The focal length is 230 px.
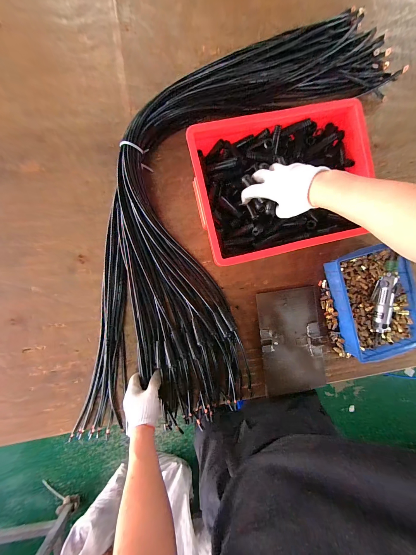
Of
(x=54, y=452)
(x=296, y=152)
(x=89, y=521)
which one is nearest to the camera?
(x=296, y=152)

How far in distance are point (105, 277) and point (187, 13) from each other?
2.370ft

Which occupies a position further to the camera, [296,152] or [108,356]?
[108,356]

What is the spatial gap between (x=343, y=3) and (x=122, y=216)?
87.0 cm

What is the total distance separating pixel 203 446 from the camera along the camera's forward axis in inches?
24.60

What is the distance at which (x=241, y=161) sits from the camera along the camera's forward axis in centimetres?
53.2

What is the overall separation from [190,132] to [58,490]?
1.99 metres

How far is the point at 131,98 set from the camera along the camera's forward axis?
2.087ft

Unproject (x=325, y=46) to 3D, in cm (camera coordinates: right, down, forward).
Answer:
(32.0, -61.5, 61.3)

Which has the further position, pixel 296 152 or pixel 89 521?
pixel 89 521

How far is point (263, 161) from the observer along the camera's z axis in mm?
522

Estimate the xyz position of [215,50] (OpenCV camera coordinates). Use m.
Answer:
(0.026, -0.600, 0.636)

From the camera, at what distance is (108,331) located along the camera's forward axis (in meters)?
0.62

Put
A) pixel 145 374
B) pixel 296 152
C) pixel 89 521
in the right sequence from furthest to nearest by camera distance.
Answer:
1. pixel 89 521
2. pixel 145 374
3. pixel 296 152

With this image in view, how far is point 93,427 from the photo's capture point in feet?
2.05

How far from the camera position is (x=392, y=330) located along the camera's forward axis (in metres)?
0.59

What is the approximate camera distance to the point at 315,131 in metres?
0.54

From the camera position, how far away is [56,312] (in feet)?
2.14

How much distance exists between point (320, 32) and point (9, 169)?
2.904 ft

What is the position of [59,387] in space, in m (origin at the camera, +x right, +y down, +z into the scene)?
(-0.387, 0.297, 0.637)

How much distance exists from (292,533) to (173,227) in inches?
23.95

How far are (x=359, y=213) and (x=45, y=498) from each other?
2173 mm
